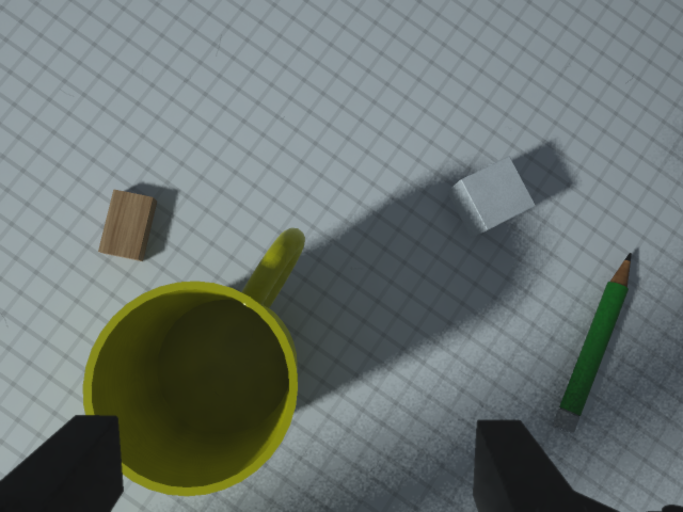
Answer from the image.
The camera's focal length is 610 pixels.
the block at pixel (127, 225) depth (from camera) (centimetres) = 31.8
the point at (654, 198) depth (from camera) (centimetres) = 35.2
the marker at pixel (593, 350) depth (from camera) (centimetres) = 32.8
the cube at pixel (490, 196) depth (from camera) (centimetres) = 31.4
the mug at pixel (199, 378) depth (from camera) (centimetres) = 31.9
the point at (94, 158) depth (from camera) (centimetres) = 33.1
